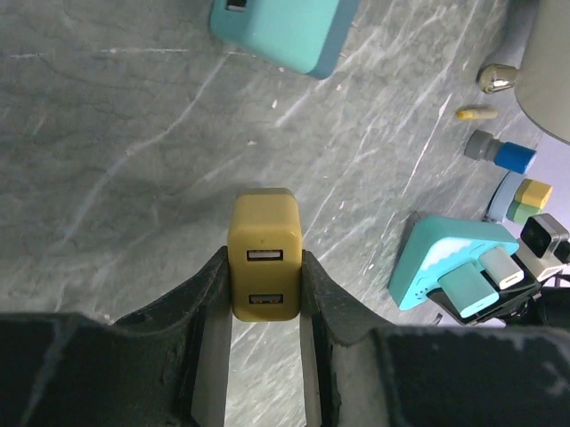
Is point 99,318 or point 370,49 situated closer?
point 99,318

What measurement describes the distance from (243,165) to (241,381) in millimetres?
188

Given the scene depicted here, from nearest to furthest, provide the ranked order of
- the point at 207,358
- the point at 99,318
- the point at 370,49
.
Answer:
1. the point at 207,358
2. the point at 99,318
3. the point at 370,49

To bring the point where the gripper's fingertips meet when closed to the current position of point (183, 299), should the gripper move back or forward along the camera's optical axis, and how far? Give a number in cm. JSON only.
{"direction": "back", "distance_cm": 6.0}

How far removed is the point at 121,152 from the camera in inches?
4.77

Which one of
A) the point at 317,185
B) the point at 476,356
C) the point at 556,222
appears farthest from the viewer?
the point at 556,222

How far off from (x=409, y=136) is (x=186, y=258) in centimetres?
20.0

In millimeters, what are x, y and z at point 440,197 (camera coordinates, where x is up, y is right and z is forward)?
(22, 184, 410)

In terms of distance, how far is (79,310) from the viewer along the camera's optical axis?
0.457 feet

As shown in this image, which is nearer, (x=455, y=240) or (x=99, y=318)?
(x=99, y=318)

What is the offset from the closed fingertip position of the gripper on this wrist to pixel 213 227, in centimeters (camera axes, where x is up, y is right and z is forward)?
(1.3, -3.6, 2.1)

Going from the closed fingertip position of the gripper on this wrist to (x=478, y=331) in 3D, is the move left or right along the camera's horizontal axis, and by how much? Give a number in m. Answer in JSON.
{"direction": "right", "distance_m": 0.018}

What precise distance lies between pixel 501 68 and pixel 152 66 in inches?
12.40

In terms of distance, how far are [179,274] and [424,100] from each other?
0.218 metres

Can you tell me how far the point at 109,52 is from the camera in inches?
4.10

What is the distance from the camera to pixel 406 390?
3.2 cm

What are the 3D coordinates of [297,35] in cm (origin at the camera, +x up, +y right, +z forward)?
(6.0, 0.4, 11.6)

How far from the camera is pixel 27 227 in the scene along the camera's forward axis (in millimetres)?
111

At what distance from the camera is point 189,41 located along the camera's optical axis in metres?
0.119

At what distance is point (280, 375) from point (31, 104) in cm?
29.7

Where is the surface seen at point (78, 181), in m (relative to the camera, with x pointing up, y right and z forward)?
(0.012, -0.069, 0.115)

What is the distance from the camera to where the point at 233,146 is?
15.5cm

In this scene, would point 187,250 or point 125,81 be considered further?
point 187,250

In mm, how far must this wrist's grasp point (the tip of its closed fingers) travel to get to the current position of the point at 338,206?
109

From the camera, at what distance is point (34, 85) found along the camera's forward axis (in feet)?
0.313

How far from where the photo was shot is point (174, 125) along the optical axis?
13.1 centimetres
